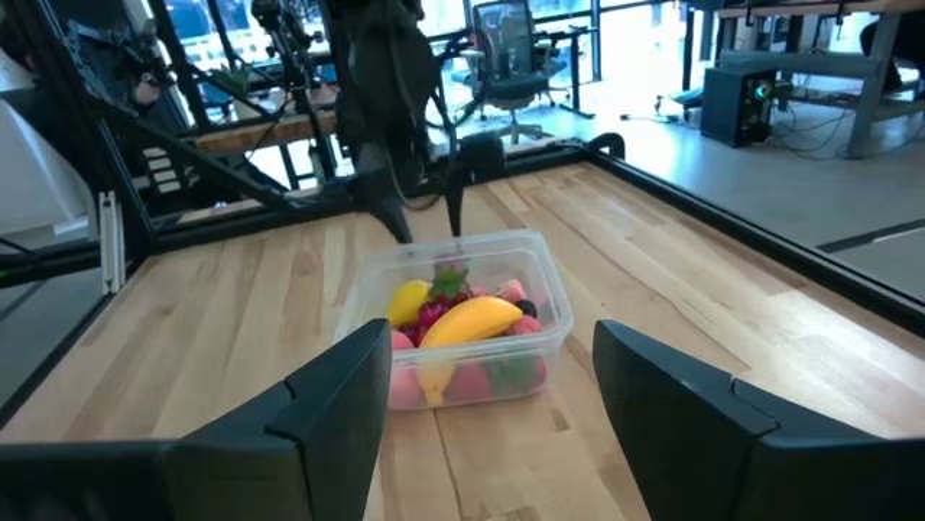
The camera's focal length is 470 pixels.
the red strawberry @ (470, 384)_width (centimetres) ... 2.9
